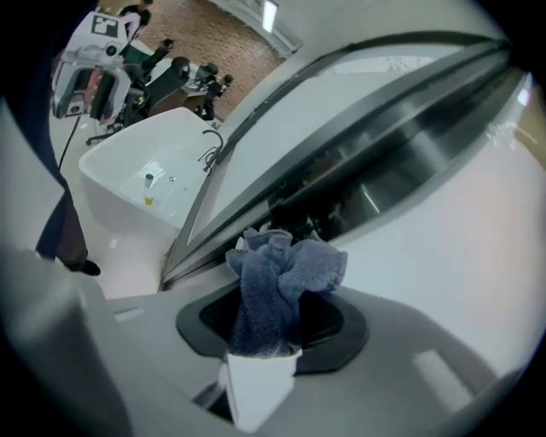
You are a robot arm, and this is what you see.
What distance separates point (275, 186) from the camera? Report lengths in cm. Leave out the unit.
23.9
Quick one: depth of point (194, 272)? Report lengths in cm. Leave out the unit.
45.4
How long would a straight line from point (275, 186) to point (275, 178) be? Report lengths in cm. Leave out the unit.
1.4
